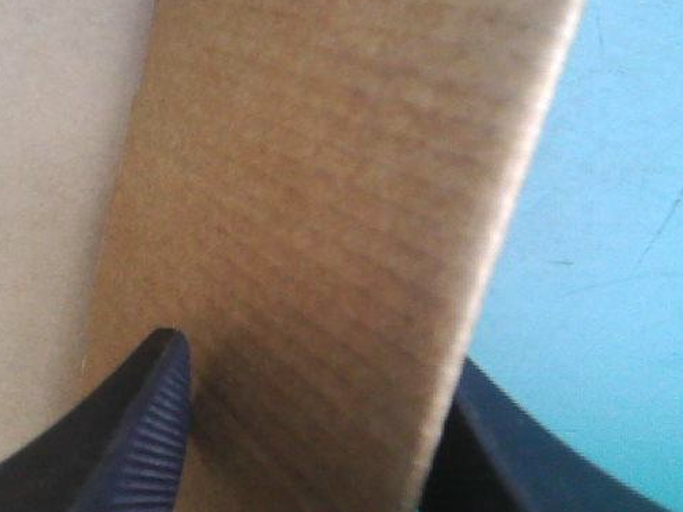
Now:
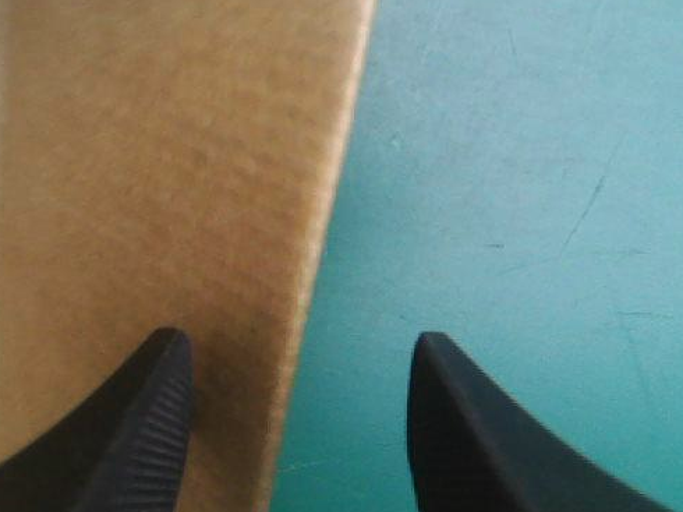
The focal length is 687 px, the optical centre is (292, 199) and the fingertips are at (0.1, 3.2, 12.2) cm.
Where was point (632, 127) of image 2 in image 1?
out of view
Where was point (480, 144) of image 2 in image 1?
[556, 146]
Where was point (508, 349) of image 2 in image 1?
[568, 380]
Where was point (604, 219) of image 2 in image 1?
[680, 237]
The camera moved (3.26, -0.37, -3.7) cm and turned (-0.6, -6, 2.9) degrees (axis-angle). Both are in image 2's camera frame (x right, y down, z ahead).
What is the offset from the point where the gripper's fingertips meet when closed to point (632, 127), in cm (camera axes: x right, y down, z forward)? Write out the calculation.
In image 1: out of view, so can't triangulate
Depth ~ 22.4 cm
Right of the camera ~ 10.9 cm
Down from the camera ~ -2.3 cm
From the fingertips = (right, down, depth) - fingertips = (10.9, -2.3, 22.4) - (0.1, 3.2, 12.2) = (10.8, -5.5, 10.2) cm
Would closing now pinch that exact spot? no
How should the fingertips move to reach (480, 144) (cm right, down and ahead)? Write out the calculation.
In image 1: (556, 146)
Lens distortion: small
With the camera's turn undone = (556, 146) rotated by (0.6, 6, -2.9) degrees = (639, 120)
Shift in x = 639 - 480 = 159 px
Pixels from centre = 639 - 292 = 347 px
Depth = (focal length * move right - pixels from centre * move ahead) / shift = (687 * 3.26 - 347 * (-3.7)) / 159 = (2239.62 - (-1283.9)) / 159 = 3523.52 / 159 = 22.2 cm
Right of the camera = (x - centre x) * depth / focal length = (480 - 292) * 22.2 / 687 = 6.1 cm
Down from the camera = (y - centre y) * depth / focal length = (144 - 199) * 22.2 / 687 = -1.8 cm
From the fingertips = (right, down, depth) - fingertips = (6.1, -1.8, 22.2) - (0.1, 3.2, 12.2) = (6.0, -5.0, 10.0) cm
Would closing now pinch that exact spot? no
